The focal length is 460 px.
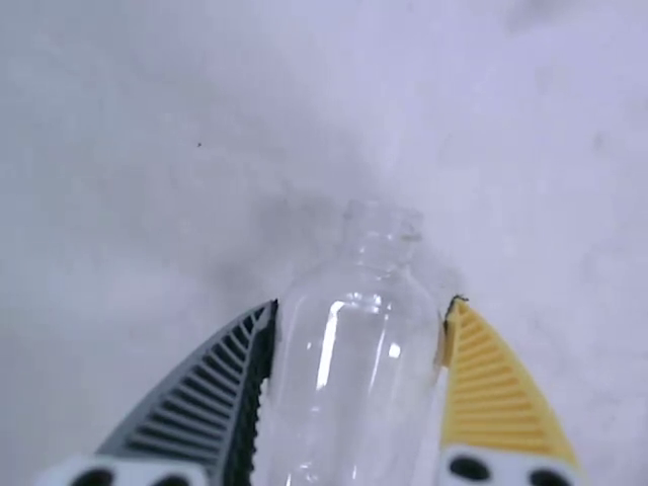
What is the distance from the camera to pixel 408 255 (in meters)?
0.128

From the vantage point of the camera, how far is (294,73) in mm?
124

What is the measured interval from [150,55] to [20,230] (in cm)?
6.2

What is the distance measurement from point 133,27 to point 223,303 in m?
0.079

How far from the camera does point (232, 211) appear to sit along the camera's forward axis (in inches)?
5.10

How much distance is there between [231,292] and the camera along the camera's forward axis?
13.3 centimetres

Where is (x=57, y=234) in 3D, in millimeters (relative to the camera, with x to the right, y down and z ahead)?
(-76, -3, 130)

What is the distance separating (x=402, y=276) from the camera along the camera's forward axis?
126 millimetres

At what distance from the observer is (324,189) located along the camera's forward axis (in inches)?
5.08

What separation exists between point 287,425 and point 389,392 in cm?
3.0

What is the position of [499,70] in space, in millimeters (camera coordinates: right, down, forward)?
(47, -47, 125)

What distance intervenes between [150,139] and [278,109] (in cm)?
3.6

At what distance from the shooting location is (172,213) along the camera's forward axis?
0.130 meters

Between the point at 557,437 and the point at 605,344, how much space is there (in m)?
0.071

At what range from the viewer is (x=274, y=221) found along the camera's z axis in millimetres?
130

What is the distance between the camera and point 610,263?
134mm

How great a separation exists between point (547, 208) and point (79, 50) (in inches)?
5.35

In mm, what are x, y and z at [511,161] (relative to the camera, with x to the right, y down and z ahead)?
(52, -23, 129)
